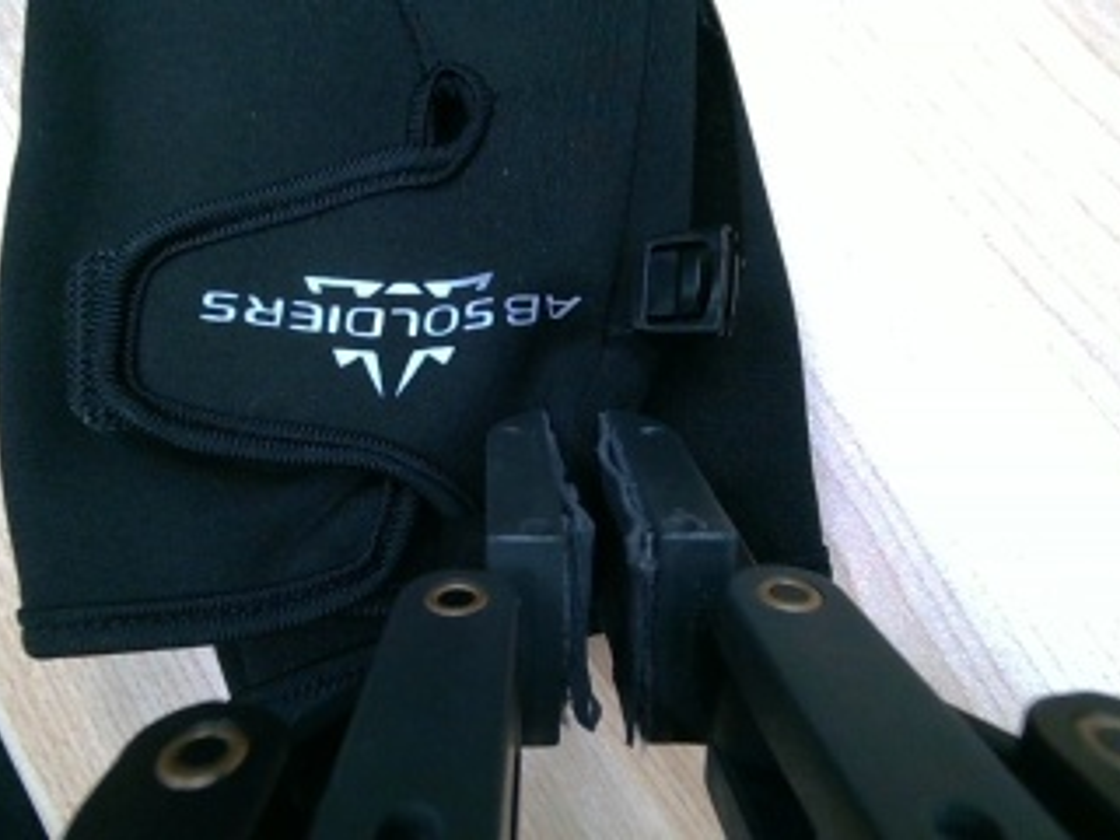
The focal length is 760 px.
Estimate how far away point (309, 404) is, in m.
0.087
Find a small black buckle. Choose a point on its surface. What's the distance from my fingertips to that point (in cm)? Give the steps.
Where the fingertips would meet: pixel (569, 464), depth ≈ 11.2 cm
Small black buckle: pixel (687, 302), depth ≈ 8.7 cm
Ahead = object depth - fingertip depth = 8.7 - 11.2 = -2.5 cm
Right of the fingertips ≈ 1.2 cm
Down from the fingertips ≈ -2.0 cm
Straight-line distance = √(ahead² + right² + down²) = √((-2.5)² + 1.2² + (-2.0)²) = 3.4 cm
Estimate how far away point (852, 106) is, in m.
0.128
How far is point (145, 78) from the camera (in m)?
0.098
